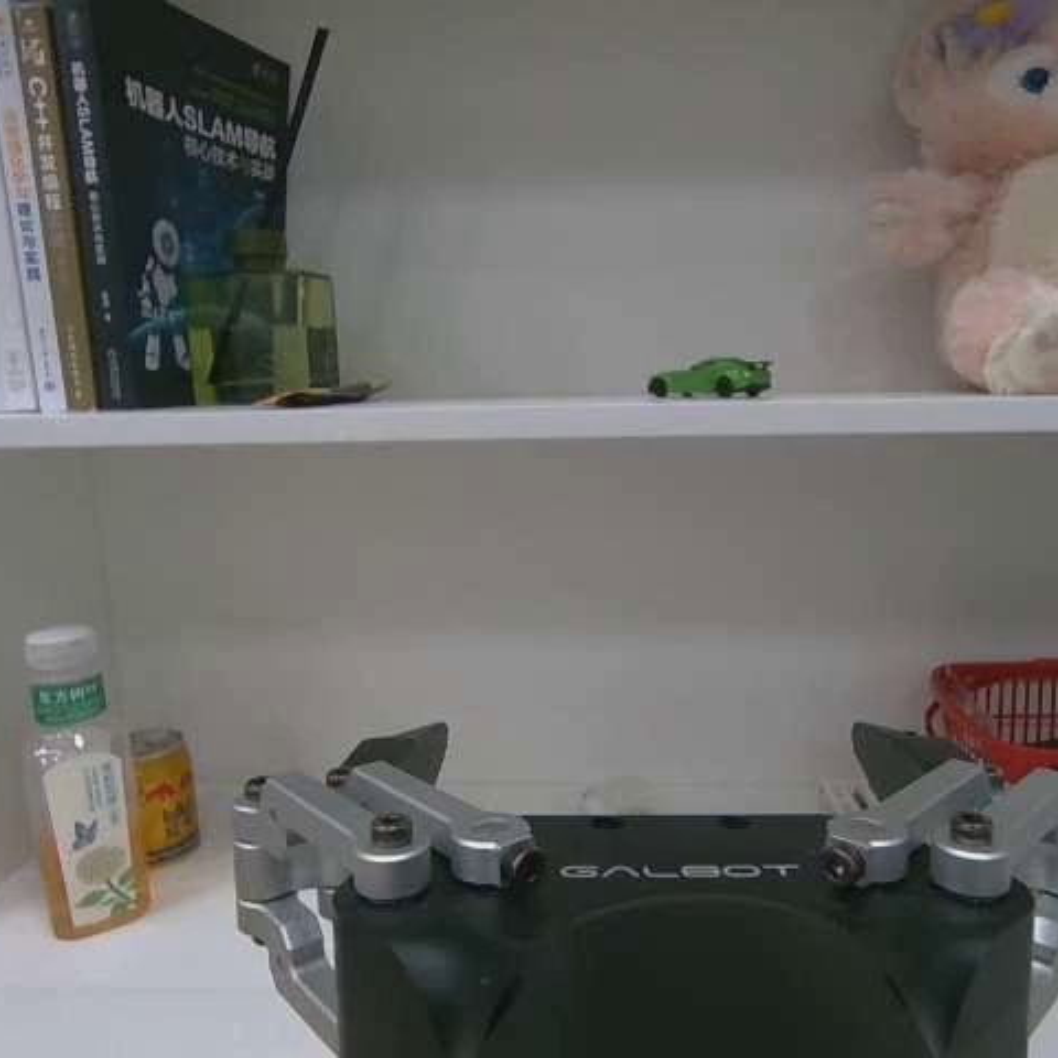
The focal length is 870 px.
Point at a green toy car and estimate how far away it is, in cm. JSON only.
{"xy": [713, 378], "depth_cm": 53.5}
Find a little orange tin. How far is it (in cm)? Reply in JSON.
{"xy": [166, 794], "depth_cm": 64.5}
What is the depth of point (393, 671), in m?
0.76
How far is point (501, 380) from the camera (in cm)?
70.7
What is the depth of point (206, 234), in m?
0.60
